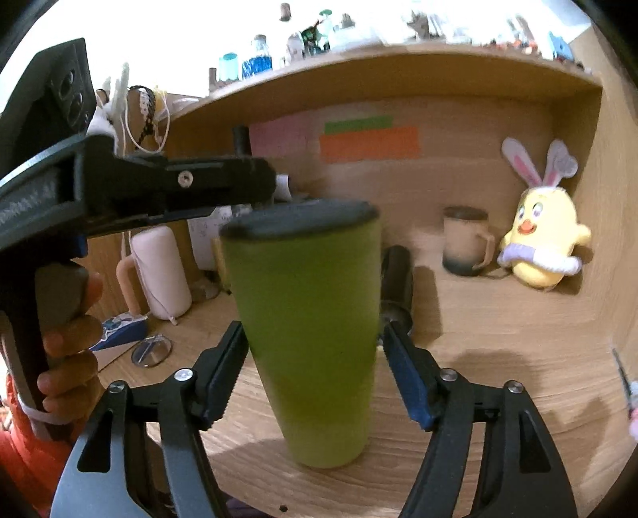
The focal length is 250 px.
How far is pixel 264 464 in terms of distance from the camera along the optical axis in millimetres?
146

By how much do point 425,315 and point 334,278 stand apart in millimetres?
290

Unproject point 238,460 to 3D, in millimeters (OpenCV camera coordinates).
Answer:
(-62, 160, 149)

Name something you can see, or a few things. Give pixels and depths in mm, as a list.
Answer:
- green cup (307, 331): 82 mm

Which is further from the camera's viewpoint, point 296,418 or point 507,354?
point 507,354

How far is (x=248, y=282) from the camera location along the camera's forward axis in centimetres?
8.0

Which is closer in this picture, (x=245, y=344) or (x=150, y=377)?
(x=245, y=344)

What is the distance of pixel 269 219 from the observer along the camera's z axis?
0.09 meters

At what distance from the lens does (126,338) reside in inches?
11.25

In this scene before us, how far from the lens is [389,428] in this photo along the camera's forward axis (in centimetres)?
16.8

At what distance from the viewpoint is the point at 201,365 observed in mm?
80

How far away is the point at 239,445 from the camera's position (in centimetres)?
16.2

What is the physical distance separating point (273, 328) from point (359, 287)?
0.108ft

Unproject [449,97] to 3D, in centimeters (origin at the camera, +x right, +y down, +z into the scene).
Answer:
(25.8, -32.3, 33.8)

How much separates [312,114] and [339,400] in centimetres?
53.0

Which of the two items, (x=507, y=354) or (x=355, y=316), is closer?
(x=355, y=316)

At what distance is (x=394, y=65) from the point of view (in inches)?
9.09

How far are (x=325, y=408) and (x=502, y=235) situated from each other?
513mm
